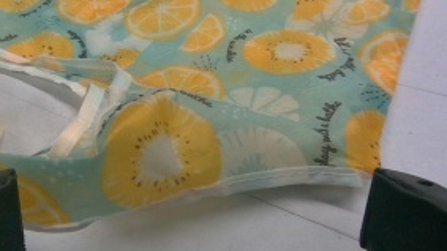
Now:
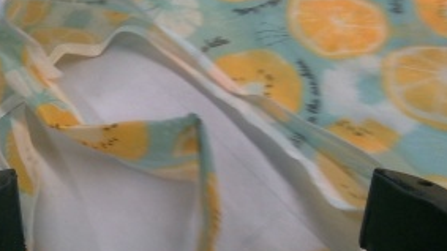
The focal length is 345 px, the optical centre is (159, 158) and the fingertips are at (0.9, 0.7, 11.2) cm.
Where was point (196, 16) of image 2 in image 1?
out of view
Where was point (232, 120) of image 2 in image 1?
[24, 80]
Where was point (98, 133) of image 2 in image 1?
out of view
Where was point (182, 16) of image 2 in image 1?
out of view
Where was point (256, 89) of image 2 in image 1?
[40, 56]
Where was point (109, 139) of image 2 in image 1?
out of view
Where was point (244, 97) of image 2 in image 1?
[31, 63]
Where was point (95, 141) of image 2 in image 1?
out of view
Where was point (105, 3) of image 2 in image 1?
out of view
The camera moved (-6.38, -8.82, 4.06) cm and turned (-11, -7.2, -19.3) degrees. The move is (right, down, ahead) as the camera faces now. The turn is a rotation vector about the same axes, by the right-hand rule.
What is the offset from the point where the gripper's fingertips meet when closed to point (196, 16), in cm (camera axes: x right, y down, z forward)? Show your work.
In image 1: out of view, so can't triangulate
Depth by eye ≈ 18.1 cm
Right of the camera = (x - centre x) × depth / focal length = (196 - 159) × 18.1 / 345 = 1.9 cm
Down from the camera = (y - centre y) × depth / focal length = (16 - 158) × 18.1 / 345 = -7.4 cm
From the fingertips = (right, down, depth) - fingertips = (1.9, -7.4, 18.1) - (0.9, 0.7, 11.2) = (1.0, -8.1, 6.9) cm
Between the fingers? no
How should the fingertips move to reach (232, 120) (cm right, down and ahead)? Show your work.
In image 1: (24, 80)
Lens distortion: small
Corrected for the turn = (24, 80) rotated by (11, 7.2, 19.3) degrees = (108, -24)
Parallax in y = -24 - 120 = -144 px
Pixels from centre = -24 - 158 = -182 px
Depth = (focal length × move down - pixels from centre × move ahead) / parallax = (345 × (-8.82) - (-182) × 4.06) / (-144) = (-3042.9 - (-738.92)) / (-144) = -2303.98 / (-144) = 16.0 cm
Right of the camera = (x - centre x) × depth / focal length = (232 - 159) × 16.0 / 345 = 3.4 cm
Down from the camera = (y - centre y) × depth / focal length = (120 - 158) × 16.0 / 345 = -1.8 cm
From the fingertips = (right, down, depth) - fingertips = (3.4, -1.8, 16.0) - (0.9, 0.7, 11.2) = (2.5, -2.5, 4.8) cm
Between the fingers? no
